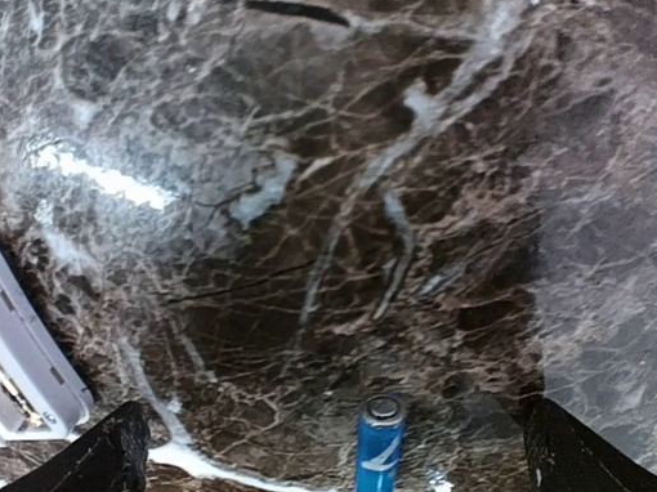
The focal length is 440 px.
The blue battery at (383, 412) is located 1.5 centimetres from the end effector's fingertips.
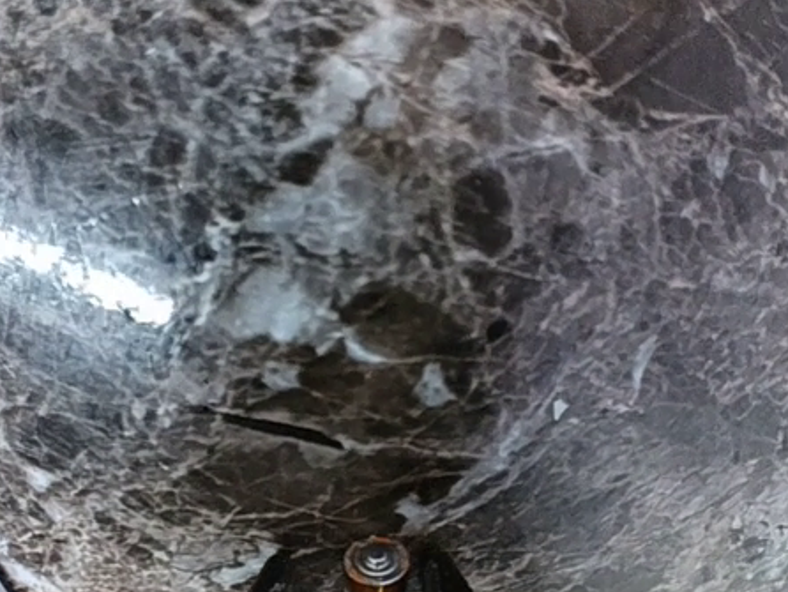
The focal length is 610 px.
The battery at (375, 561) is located 0.7 centimetres from the end effector's fingertips.
